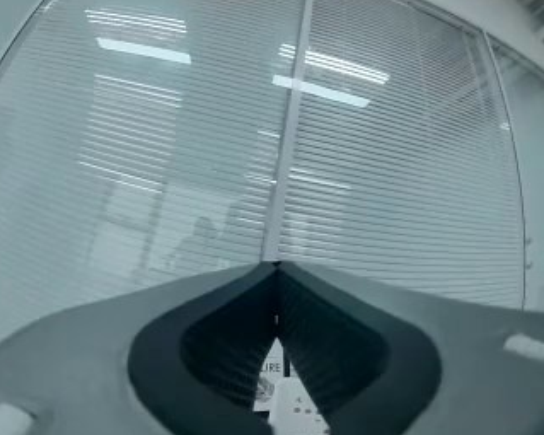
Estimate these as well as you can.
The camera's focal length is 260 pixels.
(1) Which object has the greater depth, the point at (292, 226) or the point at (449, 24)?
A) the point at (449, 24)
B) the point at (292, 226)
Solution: A
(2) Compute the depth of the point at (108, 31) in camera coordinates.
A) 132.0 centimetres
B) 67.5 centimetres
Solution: B
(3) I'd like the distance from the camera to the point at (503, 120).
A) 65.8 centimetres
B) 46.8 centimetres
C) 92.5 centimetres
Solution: C
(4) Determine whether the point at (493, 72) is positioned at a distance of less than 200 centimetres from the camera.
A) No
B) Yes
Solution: B
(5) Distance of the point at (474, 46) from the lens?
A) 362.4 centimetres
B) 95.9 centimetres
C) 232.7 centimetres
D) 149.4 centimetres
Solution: B
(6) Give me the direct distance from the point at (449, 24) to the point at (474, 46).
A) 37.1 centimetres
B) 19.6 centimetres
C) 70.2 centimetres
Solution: B
